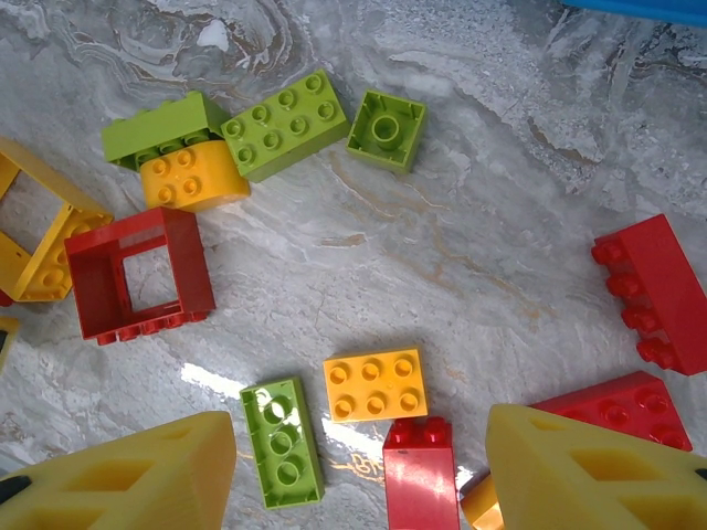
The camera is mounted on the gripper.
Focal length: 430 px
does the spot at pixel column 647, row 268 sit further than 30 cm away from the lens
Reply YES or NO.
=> NO
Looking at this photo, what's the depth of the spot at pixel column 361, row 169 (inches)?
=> 9.2
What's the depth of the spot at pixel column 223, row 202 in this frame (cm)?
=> 24.7
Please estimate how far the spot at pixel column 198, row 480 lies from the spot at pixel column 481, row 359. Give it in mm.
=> 168
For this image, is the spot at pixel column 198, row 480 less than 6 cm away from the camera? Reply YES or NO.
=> NO
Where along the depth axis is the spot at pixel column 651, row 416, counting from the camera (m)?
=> 0.182
